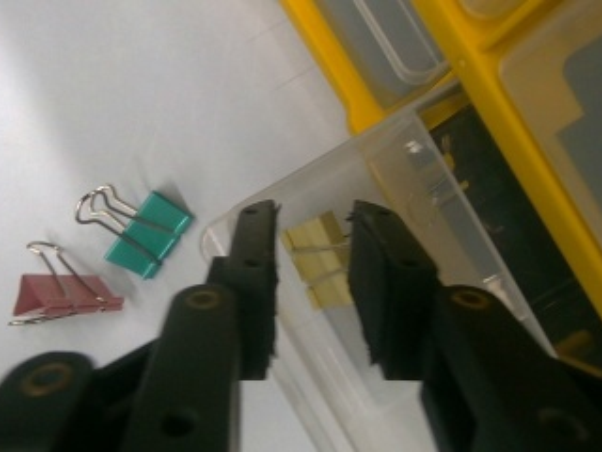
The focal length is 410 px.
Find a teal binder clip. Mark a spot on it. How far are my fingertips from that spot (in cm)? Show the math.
Where the fingertips would meet: at (313, 249), depth ~ 11.2 cm
Teal binder clip: at (158, 221), depth ~ 21.2 cm
Forward = object depth - fingertip depth = 21.2 - 11.2 = 10.0 cm
Right of the fingertips ~ -7.2 cm
Down from the fingertips ~ -0.9 cm
Straight-line distance = sqrt(forward**2 + right**2 + down**2) = sqrt(10.0**2 + (-7.2)**2 + (-0.9)**2) = 12.4 cm
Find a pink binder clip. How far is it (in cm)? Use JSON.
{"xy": [57, 296], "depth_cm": 18.7}
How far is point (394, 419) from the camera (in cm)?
22.8
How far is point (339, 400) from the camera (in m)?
0.228
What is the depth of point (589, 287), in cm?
11.7
